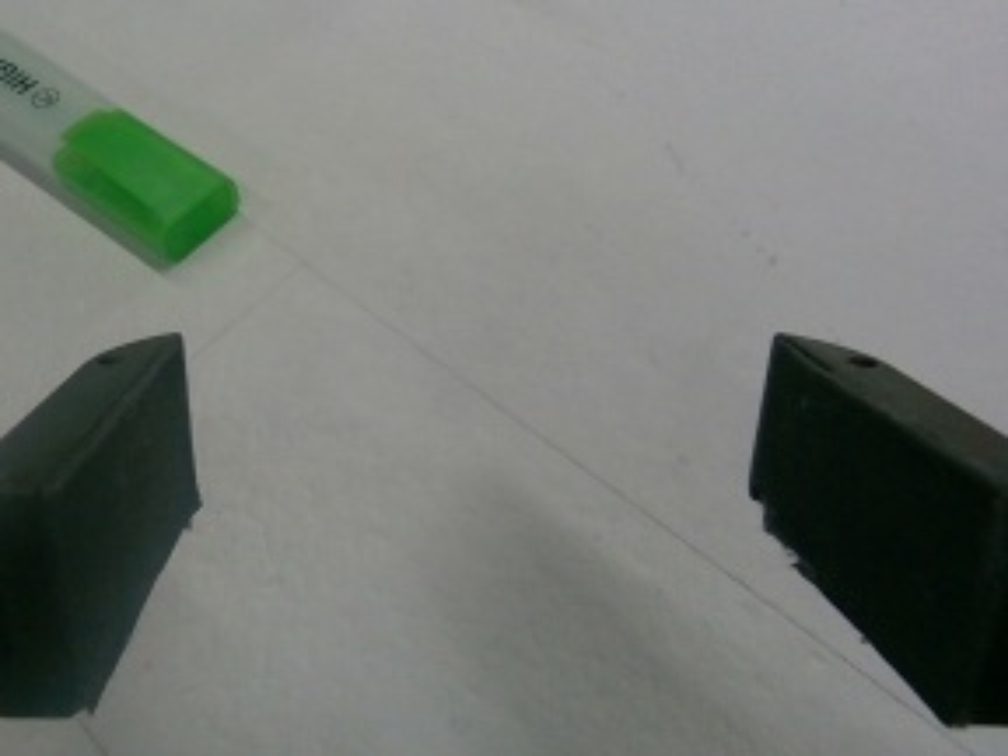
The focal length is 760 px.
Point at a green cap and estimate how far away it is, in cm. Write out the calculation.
Pixel: (148, 183)
Edges: (75, 126), (210, 232)
Size in pixels = √((210 - 75)² + (232 - 126)²) = 172 px
Real size ≈ 4.3 cm
Distance from the camera = focal length · real size / size in pixels = 760 · 4.3 / 172 = 19.0 cm
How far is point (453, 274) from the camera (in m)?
0.17
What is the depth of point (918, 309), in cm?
16.9
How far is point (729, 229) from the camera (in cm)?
18.1
